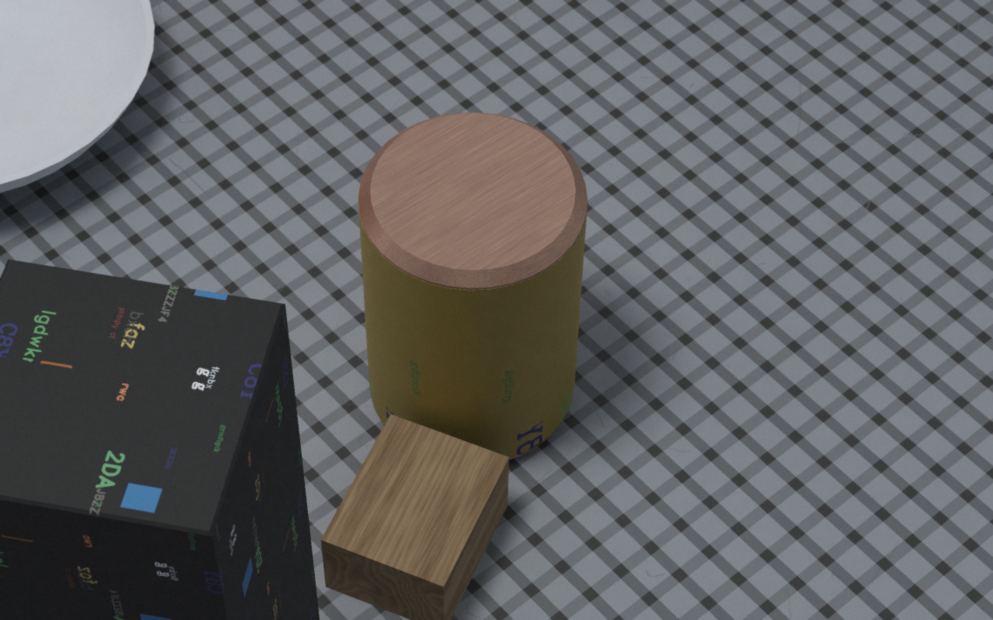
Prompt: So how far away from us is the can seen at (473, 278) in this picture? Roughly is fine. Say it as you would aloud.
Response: Sixty-seven centimetres

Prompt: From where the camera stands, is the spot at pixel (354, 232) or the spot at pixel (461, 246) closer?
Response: The spot at pixel (461, 246)

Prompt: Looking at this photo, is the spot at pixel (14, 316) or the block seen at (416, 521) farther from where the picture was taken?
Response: The block seen at (416, 521)

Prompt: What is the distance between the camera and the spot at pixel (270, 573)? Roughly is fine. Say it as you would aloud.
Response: Fifty-eight centimetres

